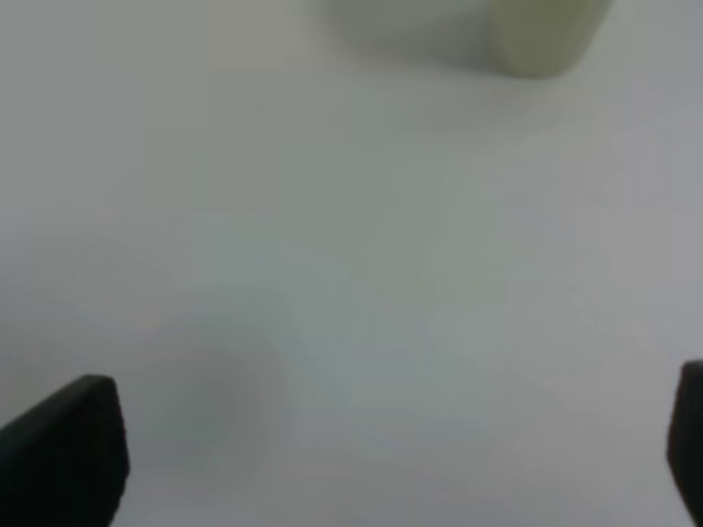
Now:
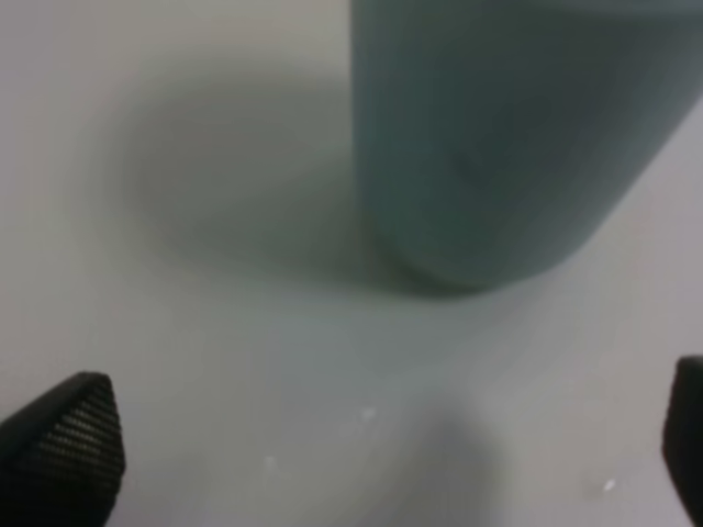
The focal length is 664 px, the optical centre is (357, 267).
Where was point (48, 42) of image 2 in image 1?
out of view
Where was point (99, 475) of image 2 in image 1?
on the gripper
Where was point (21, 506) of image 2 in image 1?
on the gripper
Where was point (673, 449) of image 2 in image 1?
on the gripper
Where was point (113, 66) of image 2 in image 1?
out of view
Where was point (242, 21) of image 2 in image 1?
out of view
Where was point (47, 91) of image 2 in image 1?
out of view
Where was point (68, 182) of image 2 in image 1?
out of view
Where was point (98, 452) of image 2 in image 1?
on the gripper
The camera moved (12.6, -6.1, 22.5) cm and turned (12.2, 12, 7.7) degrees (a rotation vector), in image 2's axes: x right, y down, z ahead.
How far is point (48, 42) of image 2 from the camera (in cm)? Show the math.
Same point in image 1: out of view, so can't triangulate
Estimated depth ≈ 20.6 cm
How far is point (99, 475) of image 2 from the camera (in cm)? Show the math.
Same point in image 1: it moves with the camera, so can't triangulate
Estimated depth ≈ 8.6 cm
